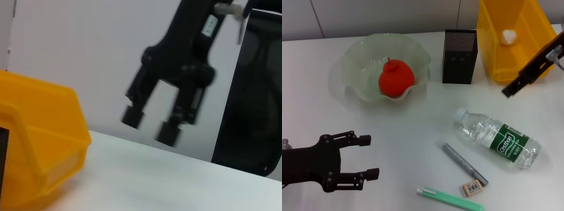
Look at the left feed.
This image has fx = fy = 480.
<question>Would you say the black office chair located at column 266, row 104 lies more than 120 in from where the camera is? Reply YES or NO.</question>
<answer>NO</answer>
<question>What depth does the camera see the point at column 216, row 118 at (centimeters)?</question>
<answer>86.5 cm</answer>
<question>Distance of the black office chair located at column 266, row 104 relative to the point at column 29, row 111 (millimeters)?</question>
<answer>1783 mm</answer>
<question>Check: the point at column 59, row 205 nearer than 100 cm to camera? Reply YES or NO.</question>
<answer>YES</answer>
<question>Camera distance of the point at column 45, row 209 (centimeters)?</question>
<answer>53.9 cm</answer>
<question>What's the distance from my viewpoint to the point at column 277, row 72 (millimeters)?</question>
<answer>2247 mm</answer>
